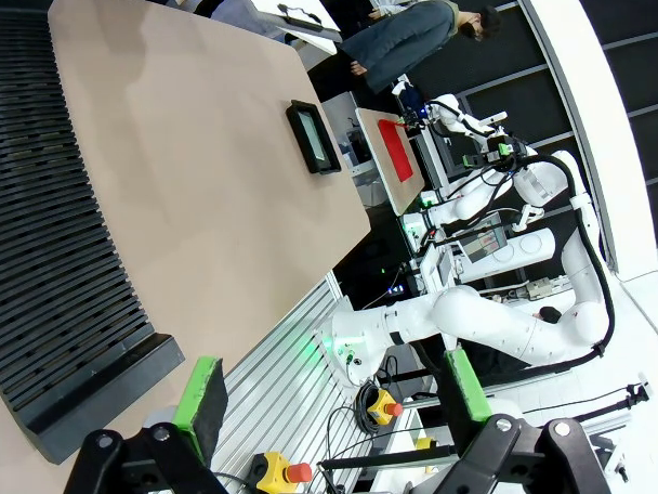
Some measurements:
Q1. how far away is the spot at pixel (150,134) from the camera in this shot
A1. 47.7 cm

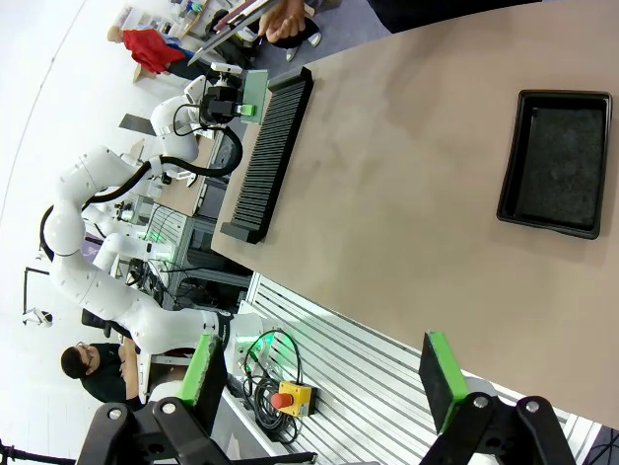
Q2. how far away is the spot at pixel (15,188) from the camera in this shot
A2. 345.1 cm

